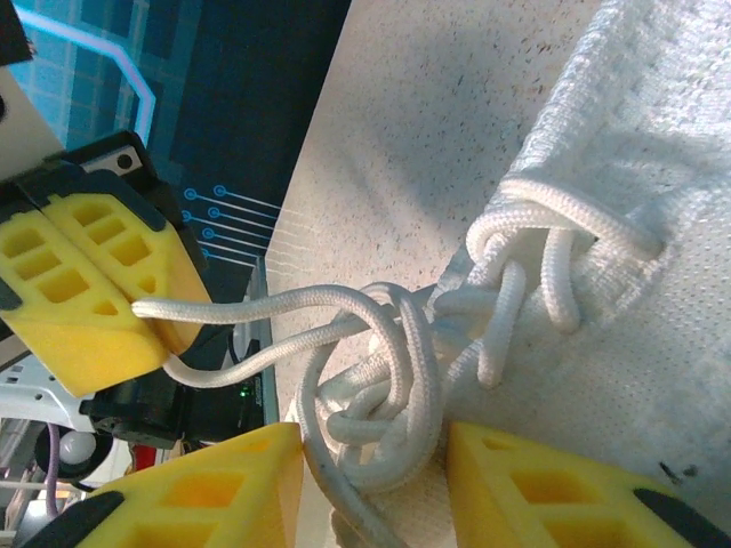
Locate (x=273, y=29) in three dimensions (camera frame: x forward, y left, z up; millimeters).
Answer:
(595, 126, 335)

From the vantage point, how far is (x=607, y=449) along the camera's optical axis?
7.8cm

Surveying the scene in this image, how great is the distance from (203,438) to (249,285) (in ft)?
1.133

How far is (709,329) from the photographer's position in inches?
2.73

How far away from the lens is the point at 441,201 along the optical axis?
0.724ft

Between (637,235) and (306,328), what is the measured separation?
325 mm

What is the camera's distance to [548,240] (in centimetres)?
8.7

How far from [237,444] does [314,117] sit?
21.95 inches

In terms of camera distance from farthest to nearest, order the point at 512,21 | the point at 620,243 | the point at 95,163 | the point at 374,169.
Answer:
the point at 374,169 → the point at 512,21 → the point at 95,163 → the point at 620,243

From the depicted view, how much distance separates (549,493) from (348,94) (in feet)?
1.420

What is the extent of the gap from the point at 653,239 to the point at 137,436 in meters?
0.445

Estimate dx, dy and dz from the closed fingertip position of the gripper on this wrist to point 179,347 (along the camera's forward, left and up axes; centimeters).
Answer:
(3.0, 5.3, 1.6)

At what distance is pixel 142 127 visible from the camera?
2.007 ft

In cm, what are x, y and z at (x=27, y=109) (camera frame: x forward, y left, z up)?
(14.9, 11.4, 5.7)

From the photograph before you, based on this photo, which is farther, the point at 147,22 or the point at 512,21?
the point at 147,22

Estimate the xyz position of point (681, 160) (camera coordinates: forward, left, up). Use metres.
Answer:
(0.084, -0.060, 0.022)

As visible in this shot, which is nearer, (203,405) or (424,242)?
(424,242)

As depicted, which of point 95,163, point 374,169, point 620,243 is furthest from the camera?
point 374,169

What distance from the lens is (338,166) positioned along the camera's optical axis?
0.413 m

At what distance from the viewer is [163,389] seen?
0.419 meters

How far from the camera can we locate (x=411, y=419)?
0.086 m

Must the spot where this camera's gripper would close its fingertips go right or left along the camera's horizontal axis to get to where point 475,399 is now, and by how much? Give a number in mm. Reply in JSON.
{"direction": "right", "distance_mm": 20}

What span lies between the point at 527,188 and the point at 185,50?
63.1 cm

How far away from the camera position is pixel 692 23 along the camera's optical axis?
0.088 meters

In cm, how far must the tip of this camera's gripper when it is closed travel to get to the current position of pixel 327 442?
1.1

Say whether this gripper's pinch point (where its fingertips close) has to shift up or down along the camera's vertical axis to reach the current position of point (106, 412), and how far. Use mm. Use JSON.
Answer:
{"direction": "down", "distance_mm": 84}

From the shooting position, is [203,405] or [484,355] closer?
[484,355]
